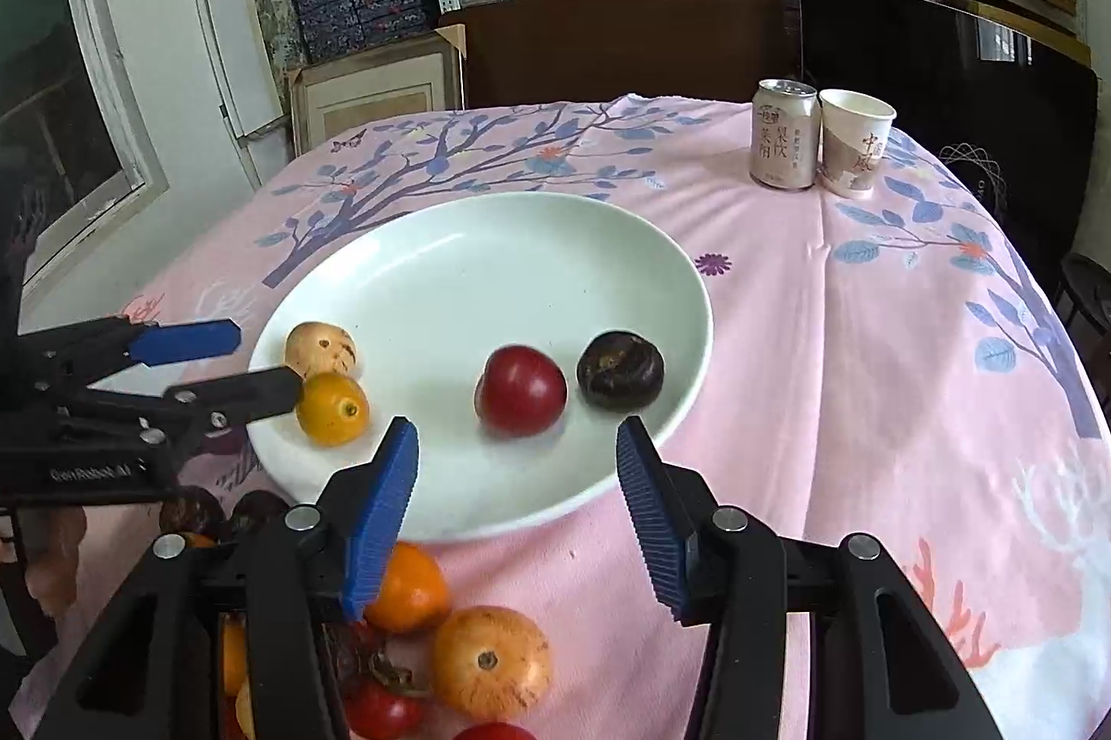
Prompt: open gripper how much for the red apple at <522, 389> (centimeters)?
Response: 3.8 cm

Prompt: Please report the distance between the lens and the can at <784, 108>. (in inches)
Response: 12.8 in

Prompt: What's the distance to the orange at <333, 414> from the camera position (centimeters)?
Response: 20.3 cm

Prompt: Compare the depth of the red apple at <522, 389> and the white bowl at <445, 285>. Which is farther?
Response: the white bowl

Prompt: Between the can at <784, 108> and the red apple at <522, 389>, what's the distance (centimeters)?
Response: 32.2 cm

